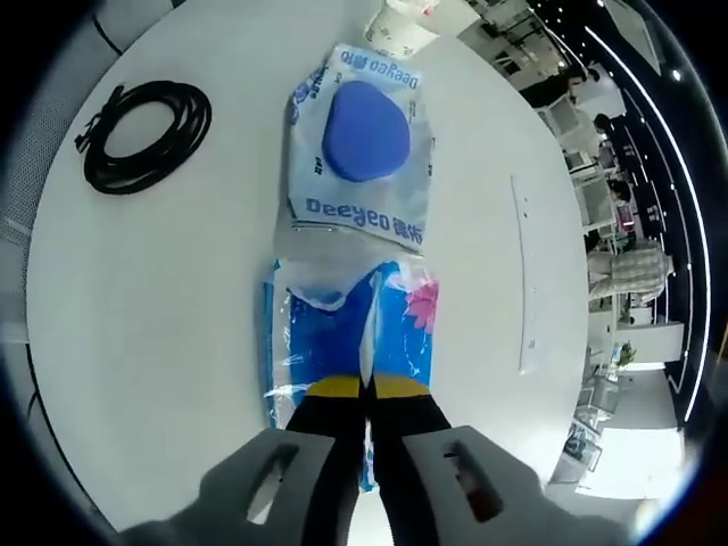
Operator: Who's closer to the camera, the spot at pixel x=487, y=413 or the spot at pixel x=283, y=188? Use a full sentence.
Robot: Comparing the spot at pixel x=487, y=413 and the spot at pixel x=283, y=188, the smaller distance from the camera belongs to the spot at pixel x=283, y=188.
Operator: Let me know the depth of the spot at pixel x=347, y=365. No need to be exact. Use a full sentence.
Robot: In this image, the depth of the spot at pixel x=347, y=365 is roughly 112 millimetres.
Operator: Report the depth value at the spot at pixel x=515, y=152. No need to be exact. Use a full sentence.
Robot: The camera is separated from the spot at pixel x=515, y=152 by 344 millimetres.
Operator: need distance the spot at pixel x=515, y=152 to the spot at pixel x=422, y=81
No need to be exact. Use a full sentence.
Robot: The spot at pixel x=422, y=81 lies at a distance from the spot at pixel x=515, y=152 of about 225 millimetres.
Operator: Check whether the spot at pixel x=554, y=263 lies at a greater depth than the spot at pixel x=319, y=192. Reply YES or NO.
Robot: YES.
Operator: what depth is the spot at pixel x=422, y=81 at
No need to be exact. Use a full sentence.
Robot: The distance between the camera and the spot at pixel x=422, y=81 comes out to 246 millimetres.
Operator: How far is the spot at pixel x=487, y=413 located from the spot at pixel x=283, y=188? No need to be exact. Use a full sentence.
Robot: The segment joining the spot at pixel x=487, y=413 and the spot at pixel x=283, y=188 has a length of 315 millimetres.
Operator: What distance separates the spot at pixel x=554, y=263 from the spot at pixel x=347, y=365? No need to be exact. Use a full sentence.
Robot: The Euclidean distance from the spot at pixel x=554, y=263 to the spot at pixel x=347, y=365 measures 453 millimetres.
